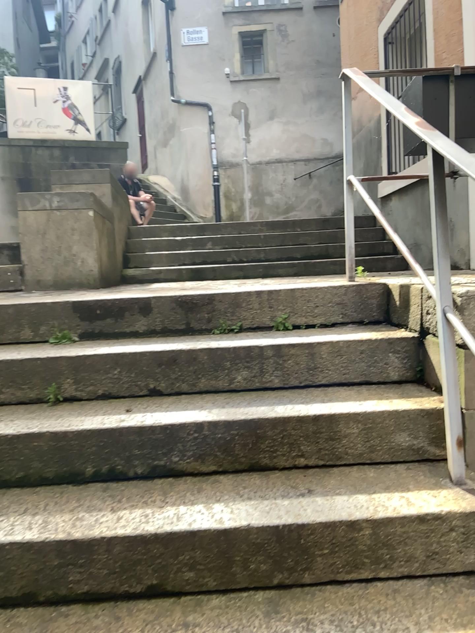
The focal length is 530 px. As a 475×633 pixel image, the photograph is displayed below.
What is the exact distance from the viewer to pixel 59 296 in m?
2.17

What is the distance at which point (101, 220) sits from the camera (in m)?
3.70

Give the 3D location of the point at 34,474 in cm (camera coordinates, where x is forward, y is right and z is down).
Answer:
(158, -60, 50)

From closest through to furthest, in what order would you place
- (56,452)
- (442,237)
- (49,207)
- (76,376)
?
(442,237)
(56,452)
(76,376)
(49,207)

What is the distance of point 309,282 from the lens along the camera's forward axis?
7.44ft

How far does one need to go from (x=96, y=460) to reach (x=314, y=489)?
0.65 m

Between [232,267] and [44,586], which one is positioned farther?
[232,267]

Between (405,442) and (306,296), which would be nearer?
(405,442)

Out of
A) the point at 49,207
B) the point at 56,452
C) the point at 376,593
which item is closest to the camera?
the point at 376,593

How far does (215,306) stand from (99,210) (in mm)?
1939

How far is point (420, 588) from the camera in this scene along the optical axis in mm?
1257

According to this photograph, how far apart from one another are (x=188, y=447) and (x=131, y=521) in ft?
1.02

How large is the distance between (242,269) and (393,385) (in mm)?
3088

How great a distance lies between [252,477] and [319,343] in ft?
1.88

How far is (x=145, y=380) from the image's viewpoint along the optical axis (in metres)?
1.87

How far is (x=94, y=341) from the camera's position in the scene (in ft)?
6.76

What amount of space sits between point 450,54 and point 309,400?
3.39 meters

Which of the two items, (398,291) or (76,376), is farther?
(398,291)

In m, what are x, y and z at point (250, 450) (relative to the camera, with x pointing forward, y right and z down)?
(1.58, 0.04, 0.42)

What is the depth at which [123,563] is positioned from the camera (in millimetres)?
1282

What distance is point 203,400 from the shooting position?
1768mm

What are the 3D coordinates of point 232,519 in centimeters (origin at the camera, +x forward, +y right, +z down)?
(130, -1, 52)

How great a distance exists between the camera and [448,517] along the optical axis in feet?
4.28
